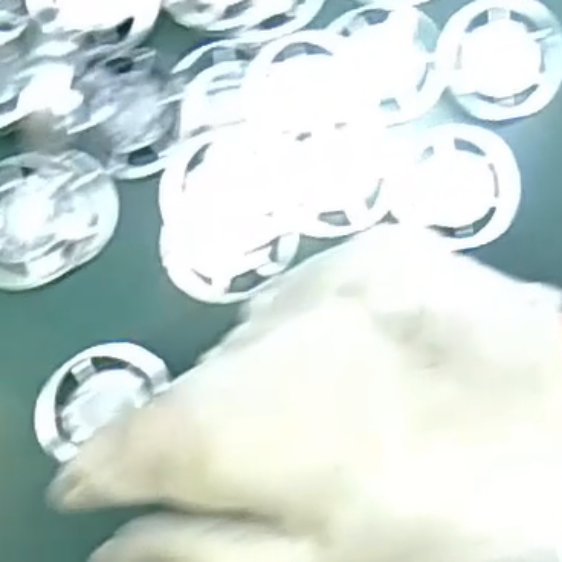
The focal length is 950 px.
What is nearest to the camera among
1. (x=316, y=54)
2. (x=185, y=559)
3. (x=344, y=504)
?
(x=344, y=504)

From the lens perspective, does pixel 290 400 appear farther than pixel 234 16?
No

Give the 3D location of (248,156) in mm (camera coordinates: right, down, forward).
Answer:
(-10, -40, 302)

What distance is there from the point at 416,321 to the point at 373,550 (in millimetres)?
53

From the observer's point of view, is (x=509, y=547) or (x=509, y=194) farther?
(x=509, y=194)

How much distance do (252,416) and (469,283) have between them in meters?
0.069

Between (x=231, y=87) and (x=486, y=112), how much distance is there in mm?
84

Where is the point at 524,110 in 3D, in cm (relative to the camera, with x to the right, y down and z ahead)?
(8.1, -5.6, 31.0)

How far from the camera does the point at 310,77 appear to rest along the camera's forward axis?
300mm

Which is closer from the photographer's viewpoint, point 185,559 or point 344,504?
point 344,504

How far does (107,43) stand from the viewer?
304mm

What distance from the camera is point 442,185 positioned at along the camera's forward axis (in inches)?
12.05

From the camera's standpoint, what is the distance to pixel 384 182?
1.001ft

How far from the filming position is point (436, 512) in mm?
213

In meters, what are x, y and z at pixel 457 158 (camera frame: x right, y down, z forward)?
(0.057, -0.040, 0.305)

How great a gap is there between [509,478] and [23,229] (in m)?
0.168

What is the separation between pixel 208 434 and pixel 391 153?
0.127 meters

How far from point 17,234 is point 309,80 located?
103 mm

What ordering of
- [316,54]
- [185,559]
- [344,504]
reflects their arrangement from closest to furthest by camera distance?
[344,504]
[185,559]
[316,54]

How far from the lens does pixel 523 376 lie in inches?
8.65

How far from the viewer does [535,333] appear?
9.06 inches

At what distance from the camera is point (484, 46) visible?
0.307m

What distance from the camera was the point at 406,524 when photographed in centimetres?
21.4
